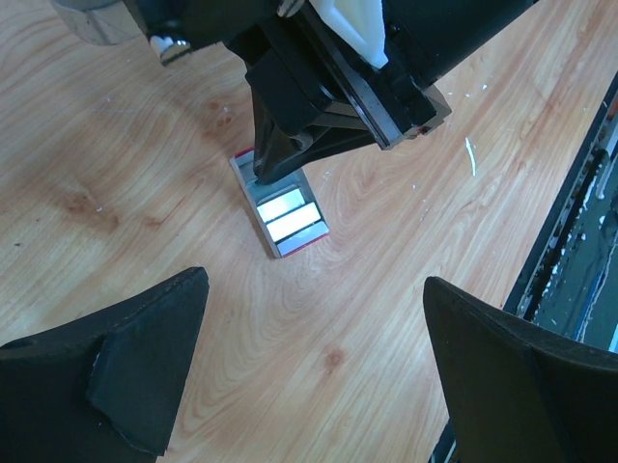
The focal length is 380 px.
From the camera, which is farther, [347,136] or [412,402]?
[412,402]

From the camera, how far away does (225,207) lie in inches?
8.84

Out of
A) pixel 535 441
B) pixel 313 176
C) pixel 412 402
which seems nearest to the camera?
pixel 535 441

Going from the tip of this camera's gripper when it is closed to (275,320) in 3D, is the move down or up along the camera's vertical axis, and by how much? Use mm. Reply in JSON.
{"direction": "down", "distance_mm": 35}

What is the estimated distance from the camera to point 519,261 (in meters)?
0.344

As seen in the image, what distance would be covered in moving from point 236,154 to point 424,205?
153 mm

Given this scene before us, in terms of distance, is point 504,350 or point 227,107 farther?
point 227,107

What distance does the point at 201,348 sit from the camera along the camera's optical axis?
0.695 feet

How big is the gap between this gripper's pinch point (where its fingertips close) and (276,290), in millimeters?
90

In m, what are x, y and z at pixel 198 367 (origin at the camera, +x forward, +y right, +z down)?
(0.210, -0.065, 0.074)

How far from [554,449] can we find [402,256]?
21.6cm

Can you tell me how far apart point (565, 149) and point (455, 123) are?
16.2 cm

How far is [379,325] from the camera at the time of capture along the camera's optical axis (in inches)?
10.57

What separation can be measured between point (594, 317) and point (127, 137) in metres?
0.453

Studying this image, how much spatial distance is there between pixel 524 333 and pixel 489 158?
11.25 inches

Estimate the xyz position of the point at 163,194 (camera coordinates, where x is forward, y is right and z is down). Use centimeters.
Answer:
(20.9, -8.4, -2.3)

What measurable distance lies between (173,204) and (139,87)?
6.8cm

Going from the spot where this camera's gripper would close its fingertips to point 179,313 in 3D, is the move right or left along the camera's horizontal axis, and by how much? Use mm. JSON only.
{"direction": "left", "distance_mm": 43}

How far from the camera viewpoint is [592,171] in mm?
417

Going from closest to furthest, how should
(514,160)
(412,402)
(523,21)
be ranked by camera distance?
(412,402)
(514,160)
(523,21)

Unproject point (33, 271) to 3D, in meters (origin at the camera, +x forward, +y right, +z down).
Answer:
(0.179, -0.135, 0.018)

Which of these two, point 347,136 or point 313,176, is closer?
point 347,136

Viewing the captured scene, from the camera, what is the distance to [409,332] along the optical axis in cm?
28.0

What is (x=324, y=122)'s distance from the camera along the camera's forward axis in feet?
0.354

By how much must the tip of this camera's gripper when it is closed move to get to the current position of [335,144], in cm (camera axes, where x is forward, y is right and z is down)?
(3.3, 1.1, -6.2)

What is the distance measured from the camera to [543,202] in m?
0.368

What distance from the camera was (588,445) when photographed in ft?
0.201
